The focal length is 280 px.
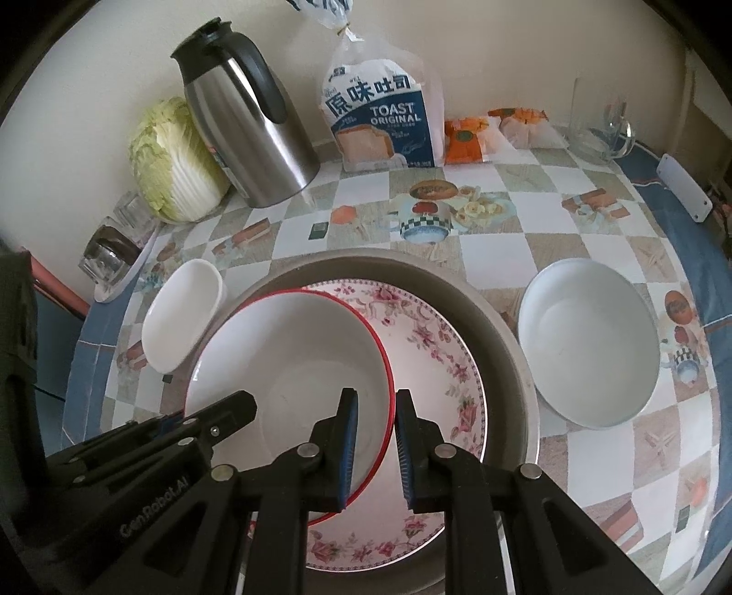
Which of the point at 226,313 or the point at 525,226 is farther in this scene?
the point at 525,226

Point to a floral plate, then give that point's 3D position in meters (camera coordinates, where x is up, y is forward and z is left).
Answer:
(435, 348), at (-0.015, 0.164, -0.038)

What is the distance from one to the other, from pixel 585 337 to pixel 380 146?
287 millimetres

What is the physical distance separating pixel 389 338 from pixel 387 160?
0.238 metres

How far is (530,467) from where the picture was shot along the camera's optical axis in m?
0.067

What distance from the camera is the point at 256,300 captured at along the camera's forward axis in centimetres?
14.4

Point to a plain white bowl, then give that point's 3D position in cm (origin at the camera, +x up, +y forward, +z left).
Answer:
[590, 348], at (-1.8, 15.4, -15.6)

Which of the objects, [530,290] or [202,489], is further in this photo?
[530,290]

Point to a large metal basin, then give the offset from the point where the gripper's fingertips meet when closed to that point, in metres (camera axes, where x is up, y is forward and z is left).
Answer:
(499, 330), offset (0.032, 0.013, -0.069)

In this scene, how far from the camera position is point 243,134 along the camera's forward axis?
0.833 ft

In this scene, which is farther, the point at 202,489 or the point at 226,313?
the point at 226,313

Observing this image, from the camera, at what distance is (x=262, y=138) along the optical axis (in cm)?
26.7

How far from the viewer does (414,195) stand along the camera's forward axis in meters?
0.284

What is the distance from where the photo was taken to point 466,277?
0.748ft

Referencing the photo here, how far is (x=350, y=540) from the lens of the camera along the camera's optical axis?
12.4 centimetres

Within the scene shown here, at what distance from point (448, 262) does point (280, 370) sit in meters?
0.166

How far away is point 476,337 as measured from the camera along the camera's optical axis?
0.148 metres

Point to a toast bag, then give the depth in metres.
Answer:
(380,119), 0.246 metres

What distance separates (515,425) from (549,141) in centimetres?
37.1

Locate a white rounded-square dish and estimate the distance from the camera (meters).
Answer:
[183, 316], 0.262 meters

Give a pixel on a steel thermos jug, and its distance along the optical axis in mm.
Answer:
[247,124], 245 mm

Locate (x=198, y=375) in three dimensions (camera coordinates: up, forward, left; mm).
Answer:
(-29, 134, 96)

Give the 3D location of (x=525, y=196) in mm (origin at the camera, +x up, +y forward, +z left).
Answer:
(138, 251, -169)
